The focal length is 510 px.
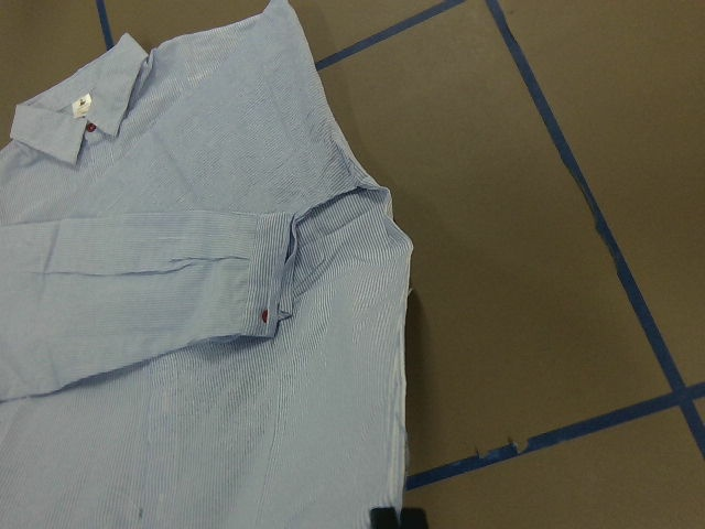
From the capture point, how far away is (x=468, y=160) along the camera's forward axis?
0.456m

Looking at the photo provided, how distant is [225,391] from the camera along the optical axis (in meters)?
0.461

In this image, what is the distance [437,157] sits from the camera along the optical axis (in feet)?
1.522

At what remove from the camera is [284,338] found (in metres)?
0.461

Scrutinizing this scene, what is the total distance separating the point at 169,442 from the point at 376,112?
362 millimetres

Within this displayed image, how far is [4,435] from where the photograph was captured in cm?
51.7

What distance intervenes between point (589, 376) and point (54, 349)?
0.504 metres

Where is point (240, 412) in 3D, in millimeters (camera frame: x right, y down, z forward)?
(-100, 133, 452)

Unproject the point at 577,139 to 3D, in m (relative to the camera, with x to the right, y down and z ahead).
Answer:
(0.192, -0.106, 0.436)

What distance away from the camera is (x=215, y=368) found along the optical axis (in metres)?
0.469

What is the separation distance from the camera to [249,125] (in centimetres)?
51.4

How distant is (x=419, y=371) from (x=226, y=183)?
0.261 metres

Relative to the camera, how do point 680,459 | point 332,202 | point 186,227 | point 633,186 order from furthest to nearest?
point 186,227 → point 332,202 → point 633,186 → point 680,459

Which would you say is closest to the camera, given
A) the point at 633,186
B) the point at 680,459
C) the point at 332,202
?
the point at 680,459

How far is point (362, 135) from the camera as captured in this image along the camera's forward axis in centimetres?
48.7

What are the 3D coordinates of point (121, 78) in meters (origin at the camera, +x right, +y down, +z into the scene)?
(-0.258, -0.205, 0.565)

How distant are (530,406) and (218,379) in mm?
270

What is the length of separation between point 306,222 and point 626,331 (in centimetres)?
28.5

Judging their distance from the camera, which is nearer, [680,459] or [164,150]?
[680,459]

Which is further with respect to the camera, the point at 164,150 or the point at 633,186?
the point at 164,150

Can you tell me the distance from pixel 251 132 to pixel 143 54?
0.174 m

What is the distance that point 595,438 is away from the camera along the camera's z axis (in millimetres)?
387
